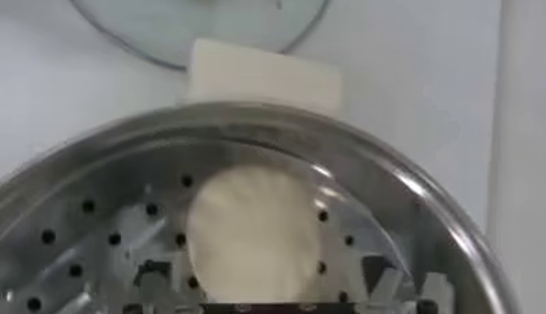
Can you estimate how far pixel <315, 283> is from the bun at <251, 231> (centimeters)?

Roughly 4.9 cm.

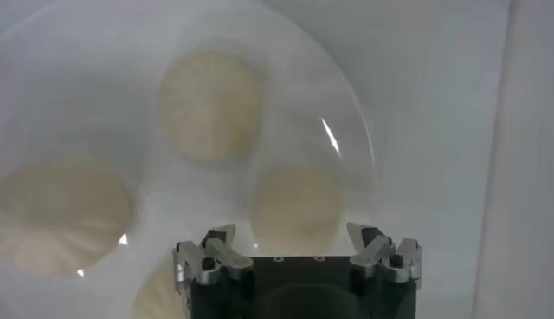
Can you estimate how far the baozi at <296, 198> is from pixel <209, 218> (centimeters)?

Roughly 7.9 cm.

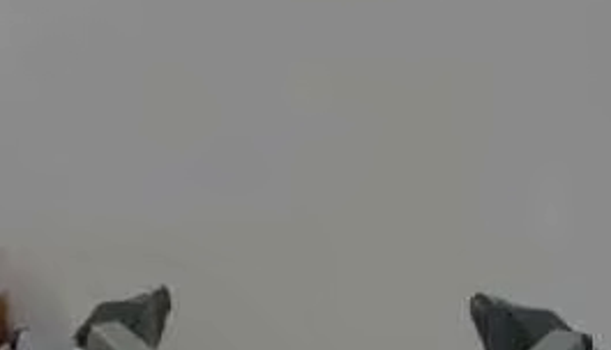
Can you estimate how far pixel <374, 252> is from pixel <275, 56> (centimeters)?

Roughly 19.9 cm.

